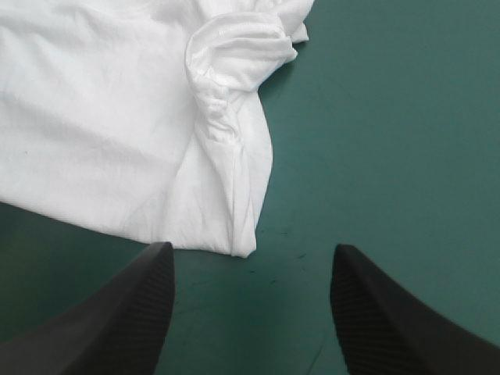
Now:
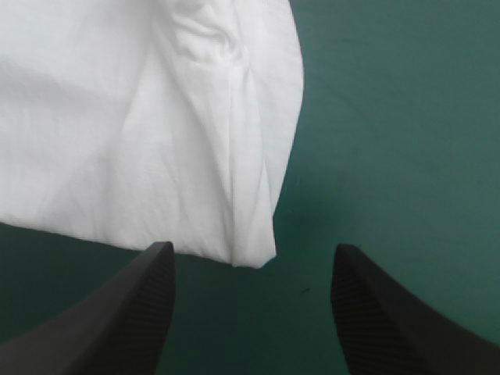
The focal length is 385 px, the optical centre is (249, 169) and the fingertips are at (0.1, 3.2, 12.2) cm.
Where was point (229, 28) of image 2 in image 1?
[234, 127]
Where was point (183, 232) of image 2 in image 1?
[204, 235]
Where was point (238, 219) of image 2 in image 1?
[236, 224]
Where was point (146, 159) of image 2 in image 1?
[185, 195]
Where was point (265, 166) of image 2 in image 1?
[251, 199]
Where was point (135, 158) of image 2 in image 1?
[179, 194]
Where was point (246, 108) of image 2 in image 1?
[242, 166]
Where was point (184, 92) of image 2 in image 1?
[210, 157]
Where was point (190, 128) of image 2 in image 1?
[211, 177]
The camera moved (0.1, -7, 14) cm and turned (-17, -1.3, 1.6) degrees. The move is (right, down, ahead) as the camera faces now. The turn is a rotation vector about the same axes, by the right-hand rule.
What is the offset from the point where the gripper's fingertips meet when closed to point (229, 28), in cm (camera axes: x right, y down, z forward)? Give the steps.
Same point in image 1: (234, 127)
Lens distortion: small
With the camera's turn undone = (234, 127) rotated by (17, 1.3, -1.6) degrees = (239, 4)
Disparity in y = 4 − 28 = -24 px
Pixels from centre = 4 − 169 = -165 px
Depth = (focal length × move down − pixels from centre × move ahead) ÷ disparity = (385 × (-7) − (-165) × 14) ÷ (-24) = (-2695 − (-2310)) ÷ (-24) = -385 ÷ (-24) = 16.0 cm
Right of the camera = (x − centre x) × depth ÷ focal length = (229 − 249) × 16.0 ÷ 385 = -0.8 cm
Down from the camera = (y − centre y) × depth ÷ focal length = (28 − 169) × 16.0 ÷ 385 = -5.9 cm
Offset = (right, down, depth) − fingertips = (-0.8, -5.9, 16.0) − (0.1, 3.2, 12.2) = (-0.9, -9.1, 3.8) cm
Between the fingers? no
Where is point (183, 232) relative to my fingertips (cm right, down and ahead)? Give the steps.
Same point in image 1: (204, 235)
Lens distortion: small
With the camera's turn undone = (204, 235) rotated by (17, 1.3, -1.6) degrees = (213, 121)
Disparity in y = 121 − 232 = -111 px
Pixels from centre = 121 − 169 = -48 px
Depth = (focal length × move down − pixels from centre × move ahead) ÷ disparity = (385 × (-7) − (-48) × 14) ÷ (-111) = (-2695 − (-672)) ÷ (-111) = -2023 ÷ (-111) = 18.2 cm
Right of the camera = (x − centre x) × depth ÷ focal length = (183 − 249) × 18.2 ÷ 385 = -3.1 cm
Down from the camera = (y − centre y) × depth ÷ focal length = (232 − 169) × 18.2 ÷ 385 = 3.0 cm
Offset = (right, down, depth) − fingertips = (-3.1, 3.0, 18.2) − (0.1, 3.2, 12.2) = (-3.2, -0.2, 6.0) cm
Between the fingers? no
